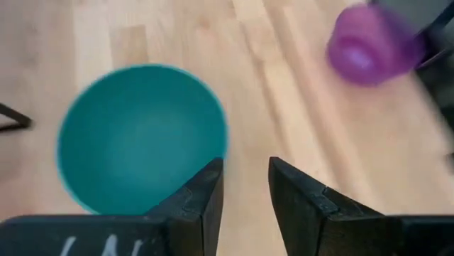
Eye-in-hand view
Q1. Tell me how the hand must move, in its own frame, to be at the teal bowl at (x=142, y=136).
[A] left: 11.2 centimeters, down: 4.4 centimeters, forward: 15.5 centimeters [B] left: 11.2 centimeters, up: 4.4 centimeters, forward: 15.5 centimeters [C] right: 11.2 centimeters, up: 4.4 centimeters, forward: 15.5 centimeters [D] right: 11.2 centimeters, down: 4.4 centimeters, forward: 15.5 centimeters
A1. A

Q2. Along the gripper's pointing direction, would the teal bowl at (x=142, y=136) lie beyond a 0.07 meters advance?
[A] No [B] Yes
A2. B

